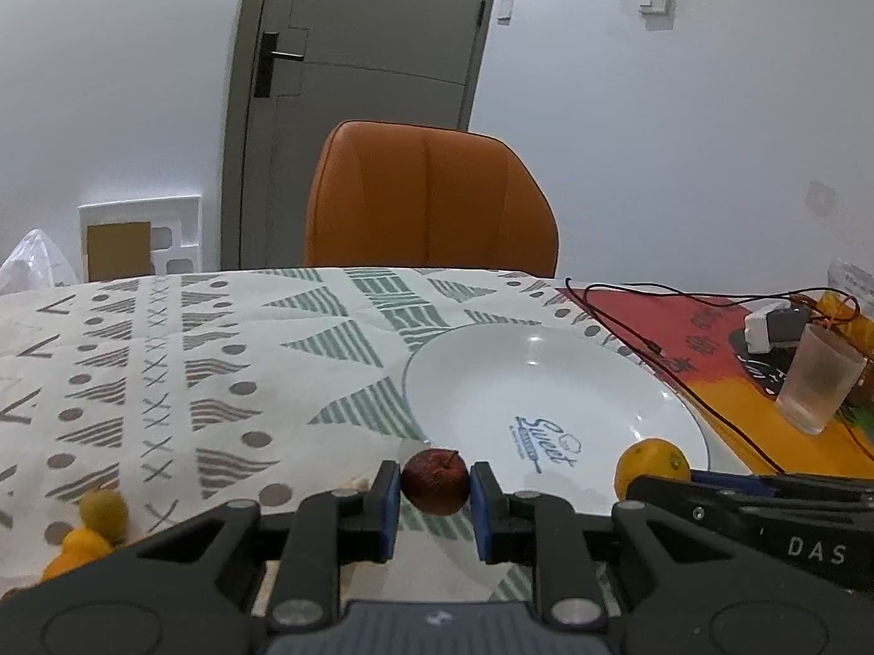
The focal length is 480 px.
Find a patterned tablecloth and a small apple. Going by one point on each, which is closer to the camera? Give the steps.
Patterned tablecloth: at (156, 369), depth ~ 30.3 cm
Small apple: at (435, 482), depth ~ 13.7 cm
Compare the depths: 13.7 < 30.3
Closer: small apple
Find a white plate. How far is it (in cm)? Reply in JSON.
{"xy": [507, 375], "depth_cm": 36.3}
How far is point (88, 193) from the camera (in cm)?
123.0
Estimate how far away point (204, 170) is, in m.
1.40
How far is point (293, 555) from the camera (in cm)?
7.5
